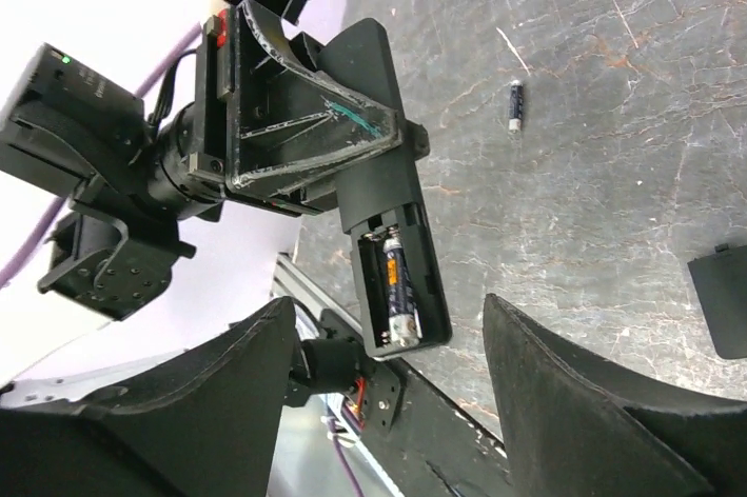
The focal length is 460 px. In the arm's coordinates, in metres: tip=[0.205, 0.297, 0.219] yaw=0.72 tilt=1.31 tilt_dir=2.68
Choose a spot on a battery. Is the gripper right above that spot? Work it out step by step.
Battery: at (401, 302)
Spot straight below the gripper: (678, 325)
Error right in the image ≈ -0.013 m
Error up in the image ≈ 0.003 m
Image right, in the arm's axes = (cos(yaw), sin(yaw)) = (cos(0.72), sin(0.72)) = (0.752, 0.659)
Image up, in the arm's axes = (-sin(yaw), cos(yaw)) = (-0.659, 0.752)
Move = error right · image right + error up · image up = -0.013 · (0.752, 0.659) + 0.003 · (-0.659, 0.752) = (-0.012, -0.006) m
Goal = tip + move = (0.205, 0.297) + (-0.012, -0.006) = (0.193, 0.291) m
Distance to move = √((-0.012)² + (-0.006)²) = 0.013 m
Lined up (within 0.02 m)? 0.013 < 0.02, so yes
